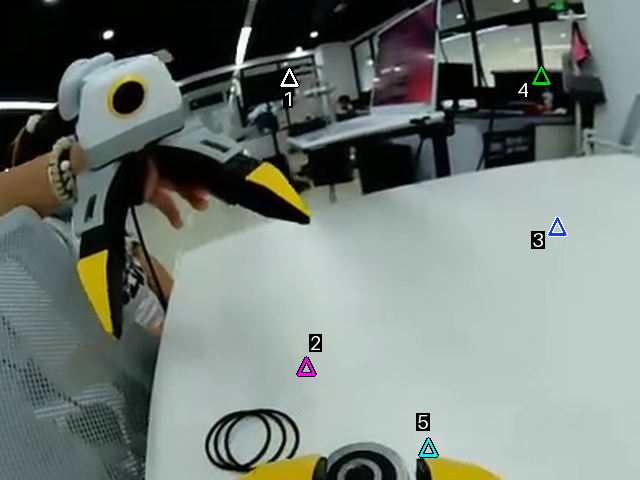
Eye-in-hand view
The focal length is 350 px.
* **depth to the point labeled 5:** 5.5 inches
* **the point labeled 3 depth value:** 12.3 inches
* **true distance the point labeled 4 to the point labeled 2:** 102.2 inches
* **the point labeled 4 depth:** 74.1 inches
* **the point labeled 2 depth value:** 8.5 inches
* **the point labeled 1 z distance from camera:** 114.7 inches
